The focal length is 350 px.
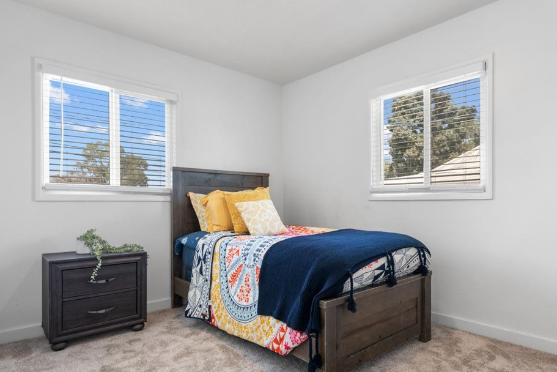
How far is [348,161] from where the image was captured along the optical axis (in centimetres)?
374

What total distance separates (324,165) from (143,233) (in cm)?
200

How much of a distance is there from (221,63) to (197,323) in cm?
268

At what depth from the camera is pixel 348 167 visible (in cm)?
374

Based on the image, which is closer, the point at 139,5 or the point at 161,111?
the point at 139,5

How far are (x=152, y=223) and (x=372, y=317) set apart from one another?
2300mm

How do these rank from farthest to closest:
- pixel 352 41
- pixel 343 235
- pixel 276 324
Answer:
pixel 352 41 > pixel 343 235 > pixel 276 324

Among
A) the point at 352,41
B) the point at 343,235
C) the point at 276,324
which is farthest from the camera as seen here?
the point at 352,41

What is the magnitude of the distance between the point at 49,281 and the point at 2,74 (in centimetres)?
158

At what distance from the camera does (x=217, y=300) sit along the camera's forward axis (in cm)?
269

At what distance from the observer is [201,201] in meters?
3.54

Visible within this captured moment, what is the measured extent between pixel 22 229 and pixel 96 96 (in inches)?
49.4

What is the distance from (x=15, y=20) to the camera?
2900 millimetres

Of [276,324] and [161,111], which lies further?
[161,111]

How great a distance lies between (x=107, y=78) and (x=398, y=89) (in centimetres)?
264

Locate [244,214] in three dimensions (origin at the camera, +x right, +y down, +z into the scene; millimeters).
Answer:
(-293, 254, 3151)

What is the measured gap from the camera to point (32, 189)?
114 inches

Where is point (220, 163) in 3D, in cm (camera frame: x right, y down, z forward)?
(-63, -25, 402)

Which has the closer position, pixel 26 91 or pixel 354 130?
pixel 26 91

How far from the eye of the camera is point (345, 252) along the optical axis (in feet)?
6.56

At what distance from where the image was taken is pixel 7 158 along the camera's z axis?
2822 mm

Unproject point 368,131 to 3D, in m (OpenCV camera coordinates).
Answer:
(0.92, -0.55, 3.54)

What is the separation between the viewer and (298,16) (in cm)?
294
